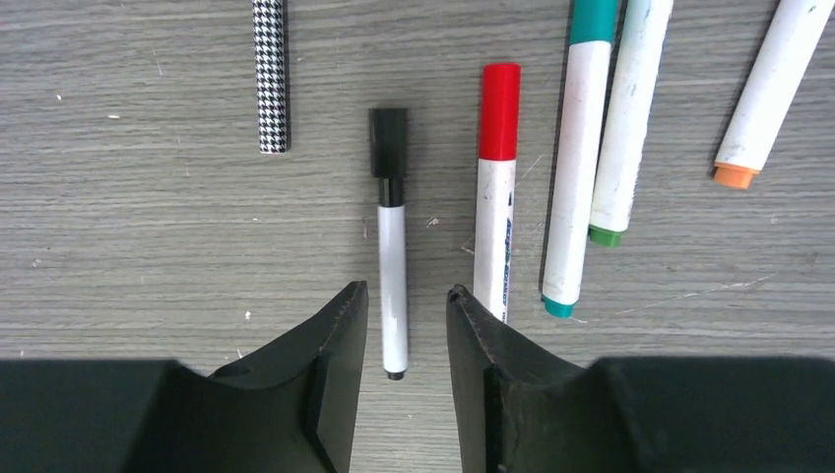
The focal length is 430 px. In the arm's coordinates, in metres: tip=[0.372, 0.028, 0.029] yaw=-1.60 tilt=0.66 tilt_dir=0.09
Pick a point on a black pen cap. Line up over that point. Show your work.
Black pen cap: pixel (387, 118)
Where the gripper would land: (405, 286)
Gap right in the picture: about -0.006 m
Gap up in the picture: about 0.059 m
Picture right, in the arm's axes = (cos(yaw), sin(yaw)) = (cos(-1.60), sin(-1.60)) = (-0.029, -1.000)
Picture up, in the arm's axes = (-sin(yaw), cos(yaw)) = (1.000, -0.029)
Move = gap right * picture right + gap up * picture up = -0.006 * (-0.029, -1.000) + 0.059 * (1.000, -0.029) = (0.059, 0.004) m
Goal = tip + move = (0.372, 0.028) + (0.059, 0.004) = (0.431, 0.032) m
Length of the move = sqrt(0.059^2 + 0.004^2) = 0.059 m
Lined up before moving (within 0.02 m)? 0.059 >= 0.02, so no
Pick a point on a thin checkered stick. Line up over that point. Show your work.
Thin checkered stick: pixel (277, 137)
Where the gripper would land: (405, 286)
Gap right in the picture: about -0.045 m
Gap up in the picture: about 0.053 m
Picture right, in the arm's axes = (cos(yaw), sin(yaw)) = (cos(-1.60), sin(-1.60)) = (-0.029, -1.000)
Picture up, in the arm's axes = (-sin(yaw), cos(yaw)) = (1.000, -0.029)
Move = gap right * picture right + gap up * picture up = -0.045 * (-0.029, -1.000) + 0.053 * (1.000, -0.029) = (0.054, 0.043) m
Goal = tip + move = (0.372, 0.028) + (0.054, 0.043) = (0.426, 0.071) m
Length of the move = sqrt(0.054^2 + 0.043^2) = 0.069 m
Lined up before moving (within 0.02 m)? 0.069 >= 0.02, so no
